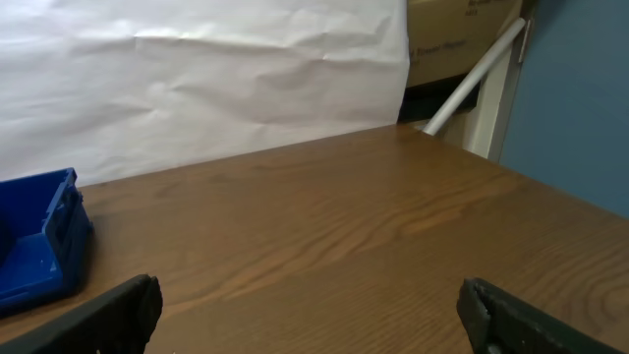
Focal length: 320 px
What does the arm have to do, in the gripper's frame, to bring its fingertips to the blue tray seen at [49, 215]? left by 26.1 cm, then down by 10.5 cm, then forward by 18.0 cm
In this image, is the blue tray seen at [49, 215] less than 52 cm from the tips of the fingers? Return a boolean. true
